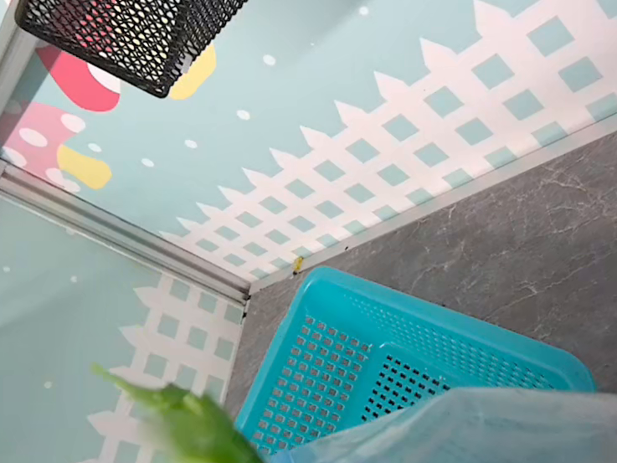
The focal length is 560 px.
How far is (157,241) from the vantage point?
91.6 cm

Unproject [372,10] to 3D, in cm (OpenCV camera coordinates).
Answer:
(5.8, -18.0, 48.8)

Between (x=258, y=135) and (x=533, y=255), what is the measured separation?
337 mm

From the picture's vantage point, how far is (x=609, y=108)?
50.1cm

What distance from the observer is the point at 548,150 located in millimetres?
537

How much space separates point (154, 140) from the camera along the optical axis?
2.358 feet

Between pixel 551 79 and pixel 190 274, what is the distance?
2.077 ft

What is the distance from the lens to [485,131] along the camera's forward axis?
0.566 meters

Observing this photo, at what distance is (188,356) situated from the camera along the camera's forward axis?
917 mm

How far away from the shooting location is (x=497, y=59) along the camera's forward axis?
492mm

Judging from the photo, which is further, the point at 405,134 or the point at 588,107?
the point at 405,134

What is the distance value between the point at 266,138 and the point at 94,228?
1.132ft

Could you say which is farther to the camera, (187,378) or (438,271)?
(187,378)

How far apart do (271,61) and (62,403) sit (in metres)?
0.520

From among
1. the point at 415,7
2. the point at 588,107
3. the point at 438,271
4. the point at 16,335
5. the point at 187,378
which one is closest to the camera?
the point at 415,7

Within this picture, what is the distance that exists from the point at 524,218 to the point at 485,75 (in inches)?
5.19

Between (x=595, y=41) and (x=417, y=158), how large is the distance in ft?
0.740

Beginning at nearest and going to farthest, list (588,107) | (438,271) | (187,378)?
(588,107)
(438,271)
(187,378)

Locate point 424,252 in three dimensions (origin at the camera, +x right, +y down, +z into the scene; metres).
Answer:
(0.133, 0.021, 0.615)

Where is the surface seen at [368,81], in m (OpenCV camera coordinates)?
(0.063, -0.139, 0.555)

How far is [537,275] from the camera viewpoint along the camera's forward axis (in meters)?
0.473

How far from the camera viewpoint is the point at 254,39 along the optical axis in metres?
0.549

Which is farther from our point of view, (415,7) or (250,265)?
(250,265)
